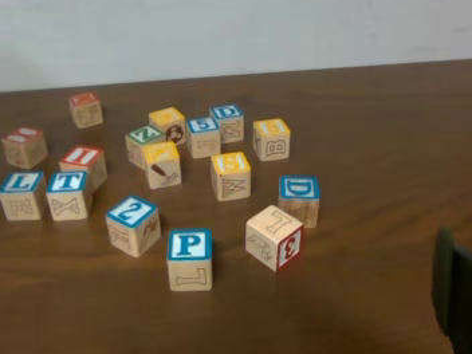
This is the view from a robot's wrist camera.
In normalised coordinates running from -1 at the right edge to +1 at the left edge, is the picture cube at (x=132, y=217)'s horizontal coordinate negative or positive? positive
Nudging the picture cube at (x=132, y=217) sideways with fingers on its right side in the camera's view: away from the gripper or toward the gripper? away from the gripper
If the camera were rotated 180 degrees about its viewing axis, would the red-faced cube at (x=85, y=158) appear to the right of the gripper? yes
Which of the red-faced cube at (x=85, y=158) or the picture cube at (x=132, y=217) sits with a smaller gap to the image's upper border? the red-faced cube
